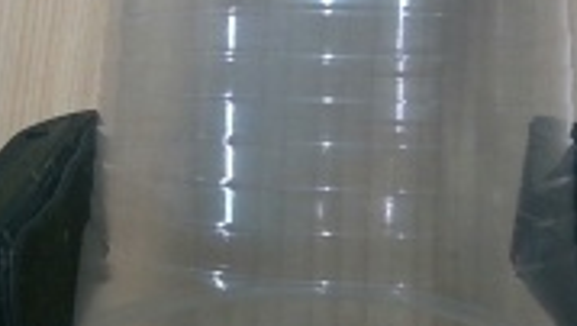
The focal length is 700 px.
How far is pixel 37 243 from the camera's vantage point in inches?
2.87

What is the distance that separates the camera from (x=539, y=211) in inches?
2.97

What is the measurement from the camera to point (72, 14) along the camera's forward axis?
0.679 ft

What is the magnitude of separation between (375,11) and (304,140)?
0.58 inches

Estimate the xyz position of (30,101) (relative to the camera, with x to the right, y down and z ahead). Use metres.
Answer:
(-0.077, -0.018, 0.205)

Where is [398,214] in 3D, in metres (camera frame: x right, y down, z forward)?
(0.011, 0.005, 0.069)

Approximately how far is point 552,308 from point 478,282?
0.033 ft

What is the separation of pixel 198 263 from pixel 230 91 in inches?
0.72

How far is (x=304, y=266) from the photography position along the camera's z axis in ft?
0.230

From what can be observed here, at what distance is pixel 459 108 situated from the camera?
0.071 m

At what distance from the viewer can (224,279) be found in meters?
0.073

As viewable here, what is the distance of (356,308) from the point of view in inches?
2.75

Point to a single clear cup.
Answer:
(340, 79)

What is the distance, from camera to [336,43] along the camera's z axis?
0.230ft
